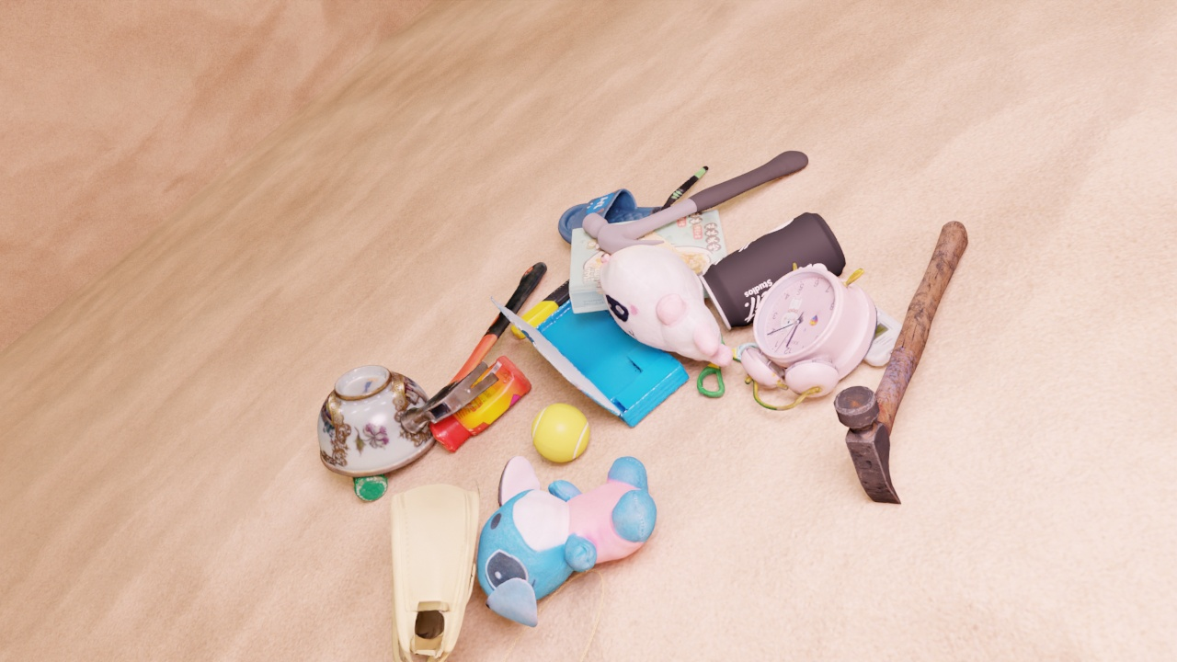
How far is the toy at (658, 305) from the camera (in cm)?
91.7
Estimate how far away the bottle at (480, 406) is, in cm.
106.3
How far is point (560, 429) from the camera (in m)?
0.905
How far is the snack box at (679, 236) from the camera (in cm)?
105.6
